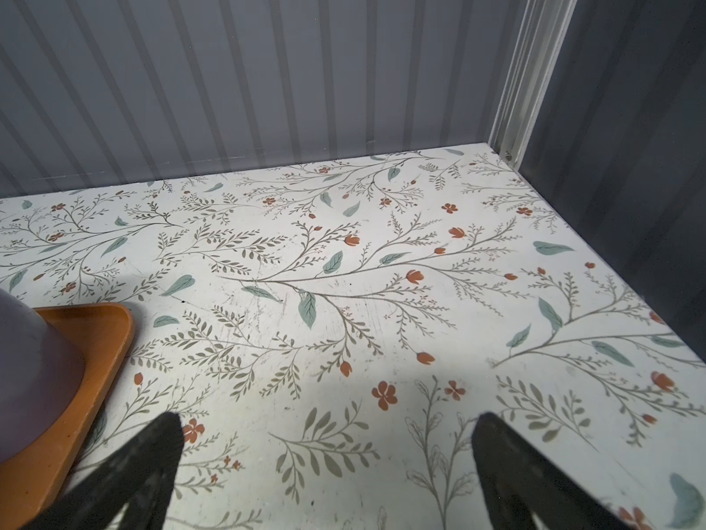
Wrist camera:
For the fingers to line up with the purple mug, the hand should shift 7.3 inches left.
